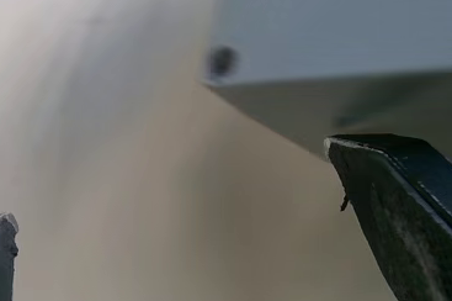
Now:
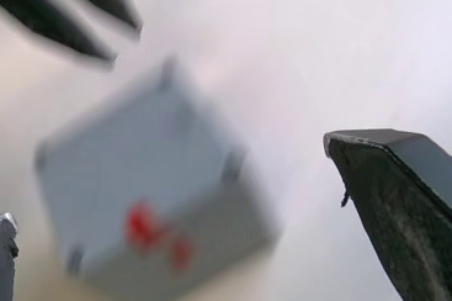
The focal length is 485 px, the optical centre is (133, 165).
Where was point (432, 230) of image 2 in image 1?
on the gripper
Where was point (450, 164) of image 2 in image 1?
on the gripper
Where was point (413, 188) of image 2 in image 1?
on the gripper
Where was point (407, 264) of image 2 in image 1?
on the gripper
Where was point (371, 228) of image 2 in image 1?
on the gripper
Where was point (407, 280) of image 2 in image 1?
on the gripper
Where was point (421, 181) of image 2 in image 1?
on the gripper
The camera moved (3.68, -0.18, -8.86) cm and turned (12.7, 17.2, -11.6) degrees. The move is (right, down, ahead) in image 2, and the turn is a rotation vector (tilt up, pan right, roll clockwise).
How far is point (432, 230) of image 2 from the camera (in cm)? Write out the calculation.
Match in image 1: it moves with the camera, so can't triangulate
Depth by eye ≈ 6.8 cm
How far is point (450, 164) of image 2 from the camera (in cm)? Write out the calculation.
Match in image 1: it moves with the camera, so can't triangulate
Depth by eye ≈ 7.2 cm
